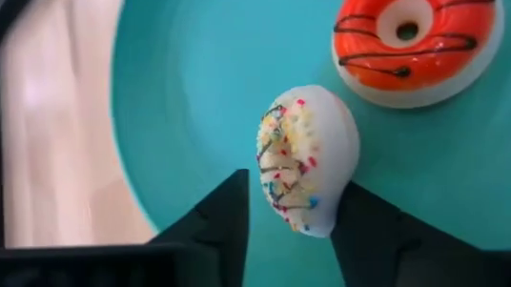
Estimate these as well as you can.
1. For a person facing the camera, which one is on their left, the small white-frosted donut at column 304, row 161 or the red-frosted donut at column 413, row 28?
the red-frosted donut
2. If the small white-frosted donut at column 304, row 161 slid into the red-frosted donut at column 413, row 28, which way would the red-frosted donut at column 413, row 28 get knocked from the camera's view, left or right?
right
